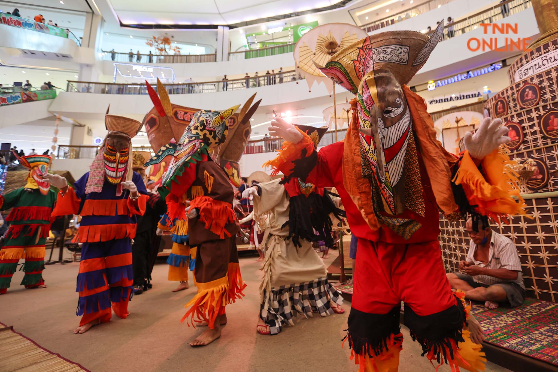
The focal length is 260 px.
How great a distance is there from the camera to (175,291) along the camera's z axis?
3.58 meters

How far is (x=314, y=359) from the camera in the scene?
1783 millimetres

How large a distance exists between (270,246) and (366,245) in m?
1.40

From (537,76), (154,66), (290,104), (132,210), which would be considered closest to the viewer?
(132,210)

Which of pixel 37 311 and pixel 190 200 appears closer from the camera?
pixel 190 200

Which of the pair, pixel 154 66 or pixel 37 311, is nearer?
pixel 37 311

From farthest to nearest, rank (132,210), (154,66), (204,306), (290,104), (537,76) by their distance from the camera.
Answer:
(154,66) → (290,104) → (537,76) → (132,210) → (204,306)

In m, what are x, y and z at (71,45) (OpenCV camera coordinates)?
(-11.42, -7.76, 14.55)

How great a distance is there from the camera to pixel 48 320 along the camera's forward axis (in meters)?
2.54

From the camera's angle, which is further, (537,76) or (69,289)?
(69,289)

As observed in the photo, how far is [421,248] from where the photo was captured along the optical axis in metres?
1.12

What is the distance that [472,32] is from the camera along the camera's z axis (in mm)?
9695

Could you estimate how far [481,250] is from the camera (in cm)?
271

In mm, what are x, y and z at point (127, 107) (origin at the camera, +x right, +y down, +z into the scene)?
(-7968, -4123, 13883)

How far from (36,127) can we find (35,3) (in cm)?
754

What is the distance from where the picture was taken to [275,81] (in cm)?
1393

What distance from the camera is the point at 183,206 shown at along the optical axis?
229 cm

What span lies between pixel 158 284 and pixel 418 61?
4279 mm

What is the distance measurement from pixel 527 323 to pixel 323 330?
156cm

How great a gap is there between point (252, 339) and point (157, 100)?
7.69 feet

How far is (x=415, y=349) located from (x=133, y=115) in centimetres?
1568

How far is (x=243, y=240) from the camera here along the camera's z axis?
2.45 metres

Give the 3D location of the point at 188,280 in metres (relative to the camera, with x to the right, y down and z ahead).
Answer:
(-1.48, 1.55, 4.34)
